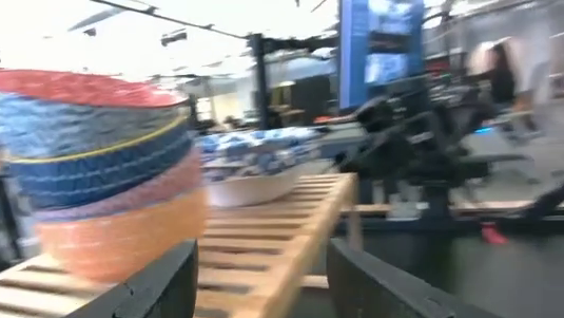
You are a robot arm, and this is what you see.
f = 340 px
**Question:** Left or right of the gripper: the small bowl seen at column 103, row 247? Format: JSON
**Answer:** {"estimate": "left"}

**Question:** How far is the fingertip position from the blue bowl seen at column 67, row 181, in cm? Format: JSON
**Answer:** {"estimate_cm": 12.8}

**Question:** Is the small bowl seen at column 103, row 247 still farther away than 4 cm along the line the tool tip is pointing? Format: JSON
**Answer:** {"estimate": true}

